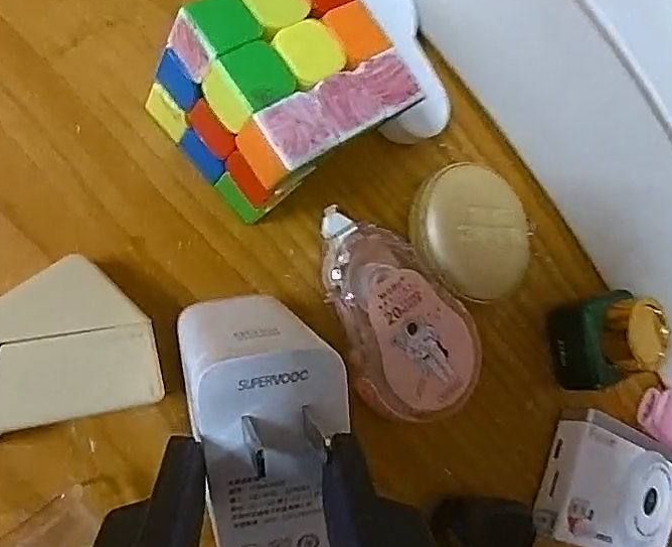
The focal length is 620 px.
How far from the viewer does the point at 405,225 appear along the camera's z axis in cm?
23.3

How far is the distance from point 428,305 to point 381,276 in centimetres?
2.0

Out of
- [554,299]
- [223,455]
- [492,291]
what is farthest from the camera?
[554,299]

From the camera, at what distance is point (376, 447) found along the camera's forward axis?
0.214m

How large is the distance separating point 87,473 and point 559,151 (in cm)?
21.2

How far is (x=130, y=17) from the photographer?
199mm

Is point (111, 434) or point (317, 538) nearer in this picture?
point (317, 538)

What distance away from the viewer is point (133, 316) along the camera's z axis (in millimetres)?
162

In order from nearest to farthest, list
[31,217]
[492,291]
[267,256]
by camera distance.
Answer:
[31,217] < [267,256] < [492,291]

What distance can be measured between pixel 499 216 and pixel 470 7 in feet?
0.266

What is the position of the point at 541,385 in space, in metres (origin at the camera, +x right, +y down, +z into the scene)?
(0.089, 0.047, 0.253)

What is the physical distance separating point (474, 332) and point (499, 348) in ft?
0.108

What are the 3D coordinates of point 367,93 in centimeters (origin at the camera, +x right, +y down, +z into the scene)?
(1.0, -5.0, 16.8)

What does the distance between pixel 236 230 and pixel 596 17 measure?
0.142m

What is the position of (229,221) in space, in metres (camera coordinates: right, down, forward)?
(-0.035, -0.017, 0.203)

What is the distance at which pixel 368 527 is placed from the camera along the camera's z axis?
0.277ft

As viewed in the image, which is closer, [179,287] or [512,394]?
[179,287]

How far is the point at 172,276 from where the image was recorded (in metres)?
0.192

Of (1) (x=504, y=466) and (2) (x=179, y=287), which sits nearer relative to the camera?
(2) (x=179, y=287)

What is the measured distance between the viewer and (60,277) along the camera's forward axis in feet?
0.515

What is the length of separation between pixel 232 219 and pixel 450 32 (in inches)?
4.66

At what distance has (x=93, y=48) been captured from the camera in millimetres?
191

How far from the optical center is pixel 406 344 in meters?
0.204
